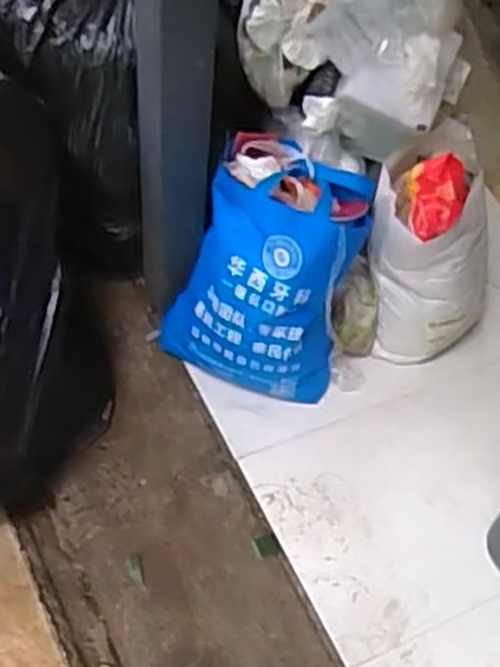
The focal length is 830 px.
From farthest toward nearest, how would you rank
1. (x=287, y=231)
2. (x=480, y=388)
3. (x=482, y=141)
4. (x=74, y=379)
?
1. (x=482, y=141)
2. (x=480, y=388)
3. (x=74, y=379)
4. (x=287, y=231)

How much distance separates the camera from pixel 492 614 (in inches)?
52.03

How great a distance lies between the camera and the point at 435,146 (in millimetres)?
1582

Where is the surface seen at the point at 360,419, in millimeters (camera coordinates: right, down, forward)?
(211, 165, 1570)

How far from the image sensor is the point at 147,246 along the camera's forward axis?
1.61m

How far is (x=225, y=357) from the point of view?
1.49 meters

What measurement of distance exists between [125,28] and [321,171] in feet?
1.29

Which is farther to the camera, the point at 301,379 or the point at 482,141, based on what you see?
the point at 482,141

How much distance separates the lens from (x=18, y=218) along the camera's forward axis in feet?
4.26

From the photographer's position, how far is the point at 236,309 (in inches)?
56.17

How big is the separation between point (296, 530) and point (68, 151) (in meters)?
0.79

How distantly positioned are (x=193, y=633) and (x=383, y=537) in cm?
36.7

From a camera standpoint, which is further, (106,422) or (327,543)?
(106,422)

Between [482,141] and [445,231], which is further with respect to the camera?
[482,141]

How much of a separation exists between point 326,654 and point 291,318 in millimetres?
558

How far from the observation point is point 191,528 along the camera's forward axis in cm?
142.4

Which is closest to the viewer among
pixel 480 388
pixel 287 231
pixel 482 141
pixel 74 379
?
pixel 287 231

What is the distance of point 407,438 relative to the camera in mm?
1540

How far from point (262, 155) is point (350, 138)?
206mm

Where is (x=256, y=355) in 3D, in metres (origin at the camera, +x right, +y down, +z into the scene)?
(0.012, 0.042, 1.459)

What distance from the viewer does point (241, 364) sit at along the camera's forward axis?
1.48 m

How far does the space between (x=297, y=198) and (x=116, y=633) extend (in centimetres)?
81.4

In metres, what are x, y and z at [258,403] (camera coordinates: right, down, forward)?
(0.017, 0.133, 1.565)
